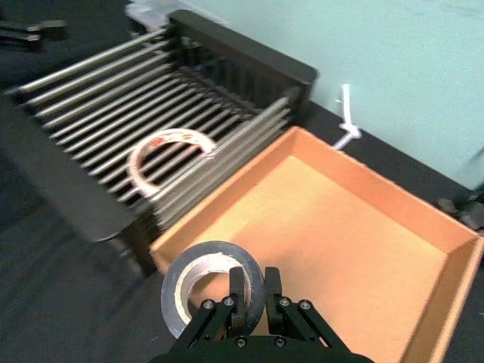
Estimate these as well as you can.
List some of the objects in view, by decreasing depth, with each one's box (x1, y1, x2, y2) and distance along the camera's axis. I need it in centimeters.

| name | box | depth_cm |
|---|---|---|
| white plastic hook | [334, 84, 361, 150] | 36.8 |
| black dish rack | [0, 11, 317, 274] | 34.6 |
| orange cardboard box | [151, 127, 483, 363] | 26.6 |

